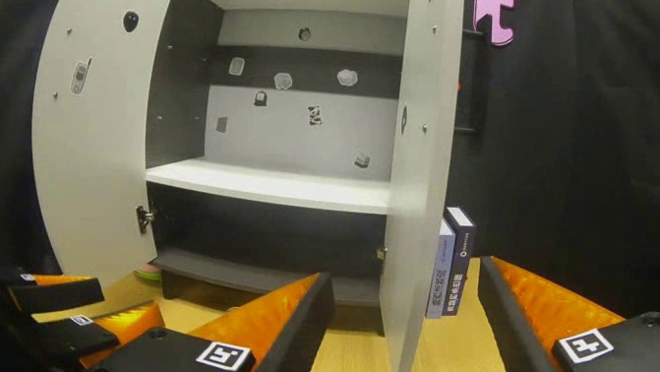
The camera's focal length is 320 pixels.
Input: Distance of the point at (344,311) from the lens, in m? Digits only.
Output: 0.692
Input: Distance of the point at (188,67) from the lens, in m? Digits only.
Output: 0.631
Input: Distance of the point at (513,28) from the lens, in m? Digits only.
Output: 0.793
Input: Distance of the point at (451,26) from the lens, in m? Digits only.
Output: 0.202
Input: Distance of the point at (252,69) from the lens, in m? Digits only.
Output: 0.755
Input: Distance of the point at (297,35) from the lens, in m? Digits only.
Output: 0.725
